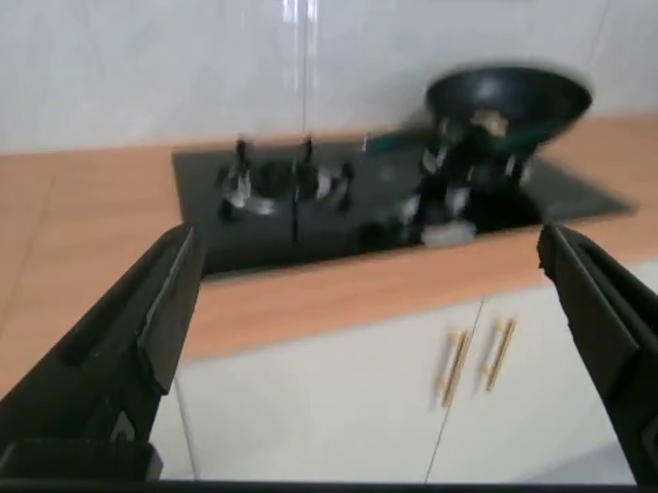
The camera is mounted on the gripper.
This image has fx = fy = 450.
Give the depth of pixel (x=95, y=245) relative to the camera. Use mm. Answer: 530mm
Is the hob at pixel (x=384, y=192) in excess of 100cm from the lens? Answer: nope
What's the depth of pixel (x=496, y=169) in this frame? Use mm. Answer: 670mm
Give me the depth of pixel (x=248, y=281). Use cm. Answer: 50.0cm
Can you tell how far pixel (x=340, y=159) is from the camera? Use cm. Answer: 75.1cm
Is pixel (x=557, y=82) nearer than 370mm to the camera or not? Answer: nope
